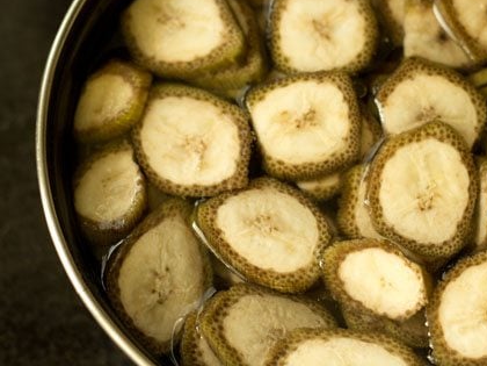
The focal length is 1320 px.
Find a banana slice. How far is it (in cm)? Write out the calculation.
Location: (158, 275)
Opposite edges: (144, 344), (175, 199)
Apparent span = sqrt((175 - 144)^2 + (344 - 199)^2) = 148 px
Real span ≈ 4.6 cm
Distance from the camera = focal length * real span / apparent span = 1320 * 4.6 / 148 = 41.0 cm
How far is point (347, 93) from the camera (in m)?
0.420
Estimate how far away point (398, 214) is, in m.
0.407
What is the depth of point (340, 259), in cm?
40.3
